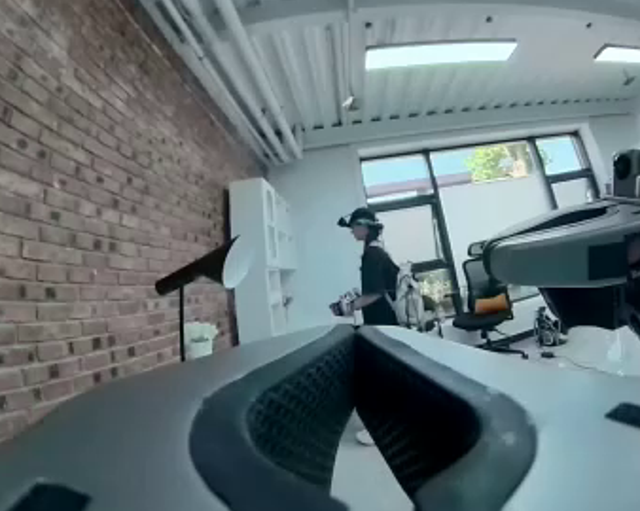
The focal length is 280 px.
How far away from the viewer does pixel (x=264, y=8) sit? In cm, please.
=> 142.7 cm
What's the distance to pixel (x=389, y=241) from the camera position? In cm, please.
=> 354.1 cm
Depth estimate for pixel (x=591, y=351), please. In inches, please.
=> 75.3 in
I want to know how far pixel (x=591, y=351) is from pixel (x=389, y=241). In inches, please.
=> 96.7 in
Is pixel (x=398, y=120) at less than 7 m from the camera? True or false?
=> True
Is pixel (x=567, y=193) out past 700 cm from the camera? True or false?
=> False
